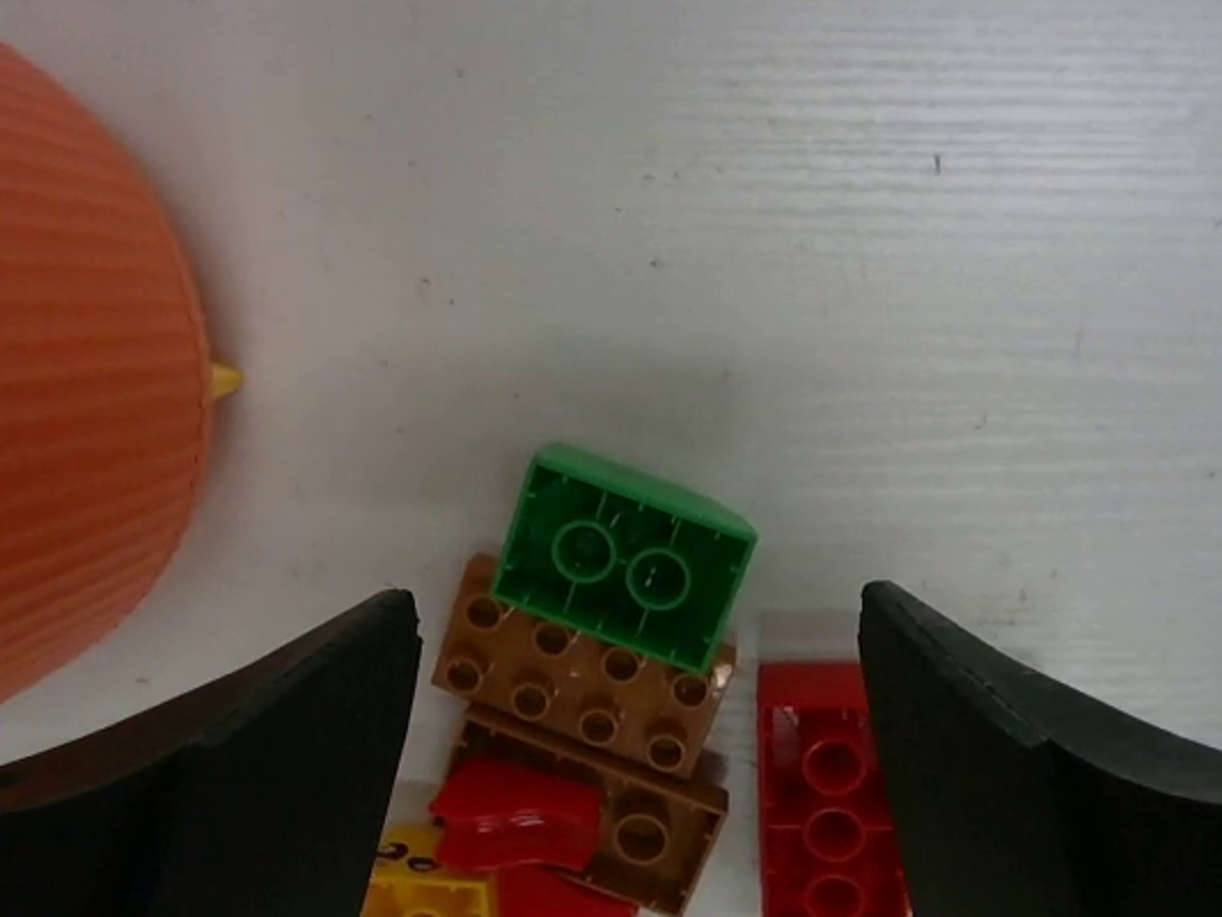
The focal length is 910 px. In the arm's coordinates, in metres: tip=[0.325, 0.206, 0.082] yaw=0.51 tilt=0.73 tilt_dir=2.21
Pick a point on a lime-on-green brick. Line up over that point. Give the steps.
Lime-on-green brick: pixel (622, 555)
Going straight down, the gripper lands at: (662, 559)
Error right in the image ≈ -0.009 m
Error up in the image ≈ 0.000 m
Image right, in the arm's axes = (cos(yaw), sin(yaw)) = (cos(0.51), sin(0.51)) = (0.873, 0.488)
Image up, in the arm's axes = (-sin(yaw), cos(yaw)) = (-0.488, 0.873)
Move = error right × image right + error up × image up = -0.009 × (0.873, 0.488) + 0.000 × (-0.488, 0.873) = (-0.008, -0.004) m
Goal = tip + move = (0.325, 0.206) + (-0.008, -0.004) = (0.317, 0.202) m
Distance to move = √((-0.008)² + (-0.004)²) = 0.009 m
Lined up before moving (within 0.02 m)? 0.009 < 0.02, so yes
